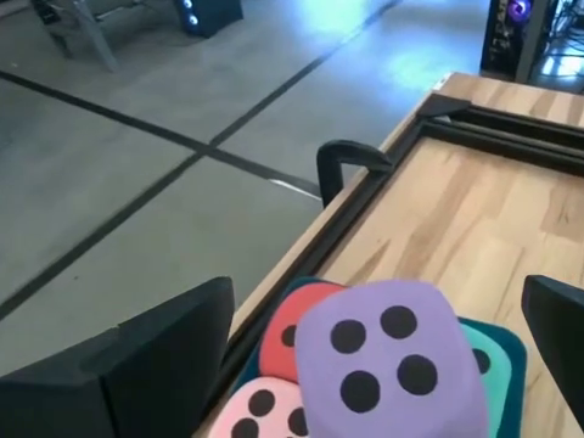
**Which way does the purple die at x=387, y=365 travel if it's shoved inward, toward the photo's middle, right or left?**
Left.

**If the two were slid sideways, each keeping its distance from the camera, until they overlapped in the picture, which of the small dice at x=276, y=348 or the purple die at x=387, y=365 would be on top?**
The purple die.

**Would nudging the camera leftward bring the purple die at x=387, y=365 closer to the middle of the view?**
No.

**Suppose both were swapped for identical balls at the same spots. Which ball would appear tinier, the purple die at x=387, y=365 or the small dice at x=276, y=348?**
The small dice.

